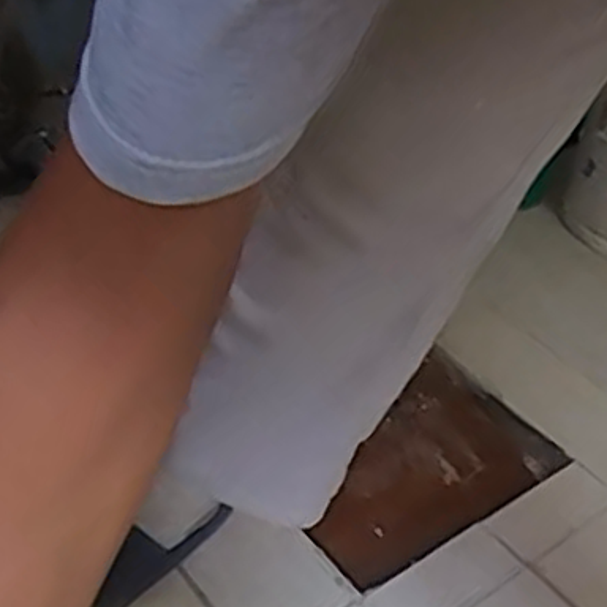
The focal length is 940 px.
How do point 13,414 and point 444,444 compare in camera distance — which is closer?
point 13,414

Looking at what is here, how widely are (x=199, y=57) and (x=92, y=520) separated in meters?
0.158

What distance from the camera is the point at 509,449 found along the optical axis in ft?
3.900

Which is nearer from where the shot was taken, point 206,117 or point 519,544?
point 206,117

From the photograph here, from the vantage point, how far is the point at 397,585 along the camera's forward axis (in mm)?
945

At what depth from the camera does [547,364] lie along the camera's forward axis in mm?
1488

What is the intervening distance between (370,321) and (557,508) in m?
0.493

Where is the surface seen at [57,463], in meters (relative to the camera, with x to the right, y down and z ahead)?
(-0.076, 0.050, 0.287)

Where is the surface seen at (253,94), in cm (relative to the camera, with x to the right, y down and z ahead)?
(-1.3, -5.4, 24.3)

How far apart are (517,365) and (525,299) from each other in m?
0.105

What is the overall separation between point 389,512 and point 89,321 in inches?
33.27

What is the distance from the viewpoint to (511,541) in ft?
3.368

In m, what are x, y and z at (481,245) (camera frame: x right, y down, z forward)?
(0.126, -0.042, 0.699)

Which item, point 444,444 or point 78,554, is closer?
point 78,554

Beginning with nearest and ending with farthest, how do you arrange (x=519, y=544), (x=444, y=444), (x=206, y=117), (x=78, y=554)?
1. (x=206, y=117)
2. (x=78, y=554)
3. (x=519, y=544)
4. (x=444, y=444)

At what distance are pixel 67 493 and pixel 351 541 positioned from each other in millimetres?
772

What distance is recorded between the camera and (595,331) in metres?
1.525

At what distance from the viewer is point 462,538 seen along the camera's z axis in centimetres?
101.3

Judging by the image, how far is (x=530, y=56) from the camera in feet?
1.777

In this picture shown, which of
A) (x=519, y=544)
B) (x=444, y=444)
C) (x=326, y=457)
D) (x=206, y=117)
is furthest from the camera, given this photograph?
(x=444, y=444)

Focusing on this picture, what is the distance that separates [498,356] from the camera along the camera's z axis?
4.813 feet

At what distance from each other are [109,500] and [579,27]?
383mm

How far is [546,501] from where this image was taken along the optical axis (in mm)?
1082
